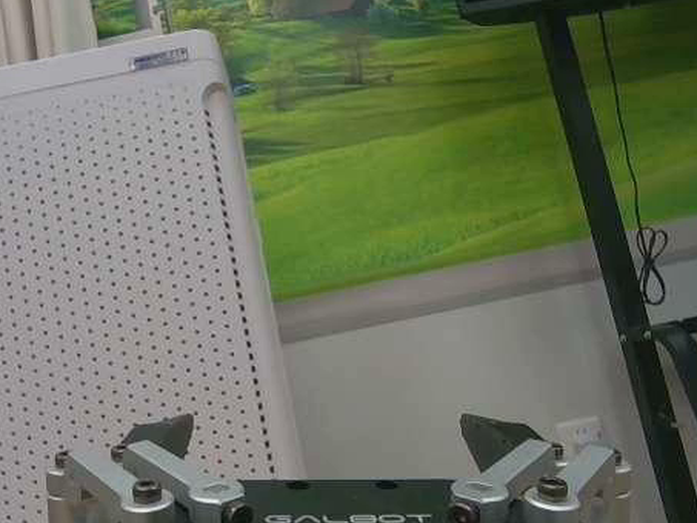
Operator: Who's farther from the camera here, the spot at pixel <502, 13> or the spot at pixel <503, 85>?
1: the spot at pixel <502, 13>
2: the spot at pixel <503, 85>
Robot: 2
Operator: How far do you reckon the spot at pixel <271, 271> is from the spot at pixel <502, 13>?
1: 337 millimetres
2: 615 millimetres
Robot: 2
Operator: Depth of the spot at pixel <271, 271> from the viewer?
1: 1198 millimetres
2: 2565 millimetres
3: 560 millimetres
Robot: 1
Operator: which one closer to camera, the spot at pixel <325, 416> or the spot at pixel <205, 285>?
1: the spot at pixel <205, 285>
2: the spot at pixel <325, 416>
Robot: 1
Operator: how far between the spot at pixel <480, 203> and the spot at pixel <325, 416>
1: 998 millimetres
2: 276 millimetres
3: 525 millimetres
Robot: 3
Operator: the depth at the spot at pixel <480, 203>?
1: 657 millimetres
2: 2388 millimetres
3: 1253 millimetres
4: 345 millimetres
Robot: 3
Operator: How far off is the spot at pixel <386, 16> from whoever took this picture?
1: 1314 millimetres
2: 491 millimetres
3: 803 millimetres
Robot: 1
